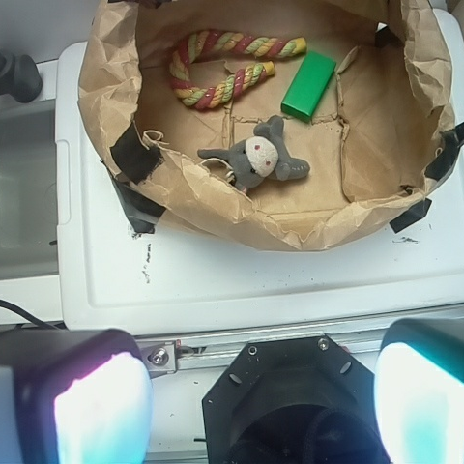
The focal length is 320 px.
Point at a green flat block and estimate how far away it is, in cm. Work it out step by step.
Location: (308, 85)
Endpoints: (293, 116), (324, 55)
Size in pixels = √((324 - 293)² + (116 - 55)²) = 68 px
Real size ≈ 6.4 cm
Depth = focal length · real size / size in pixels = 320 · 6.4 / 68 = 30.1 cm
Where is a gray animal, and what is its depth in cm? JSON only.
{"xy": [258, 159], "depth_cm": 25.1}
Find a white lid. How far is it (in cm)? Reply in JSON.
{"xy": [275, 290], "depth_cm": 28.2}
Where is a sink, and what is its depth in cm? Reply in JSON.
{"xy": [1, 203], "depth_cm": 32.4}
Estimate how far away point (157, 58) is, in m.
0.296
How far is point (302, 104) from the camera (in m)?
0.284
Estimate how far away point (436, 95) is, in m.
0.196
